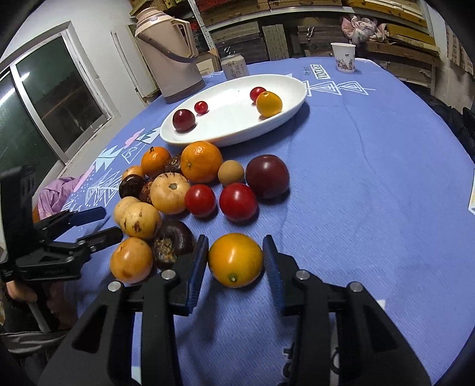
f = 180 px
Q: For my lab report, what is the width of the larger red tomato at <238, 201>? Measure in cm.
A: 3.0 centimetres
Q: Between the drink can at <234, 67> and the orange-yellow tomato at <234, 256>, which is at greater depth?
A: The drink can
